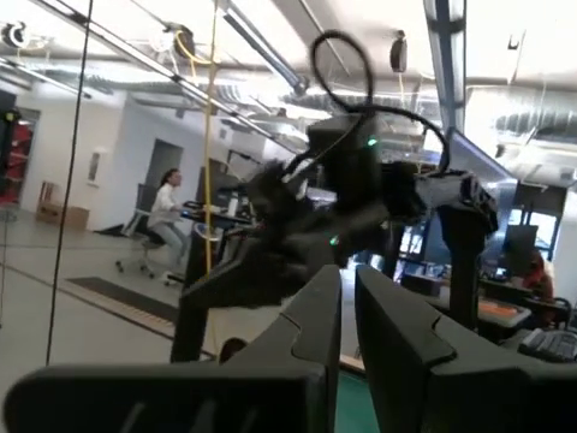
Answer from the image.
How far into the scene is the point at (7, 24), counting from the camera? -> 5.08 m
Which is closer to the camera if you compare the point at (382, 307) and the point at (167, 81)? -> The point at (382, 307)
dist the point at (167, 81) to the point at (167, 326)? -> 3.50 m
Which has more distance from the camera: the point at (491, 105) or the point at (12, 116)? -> The point at (491, 105)
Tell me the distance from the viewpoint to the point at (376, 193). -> 0.36 m
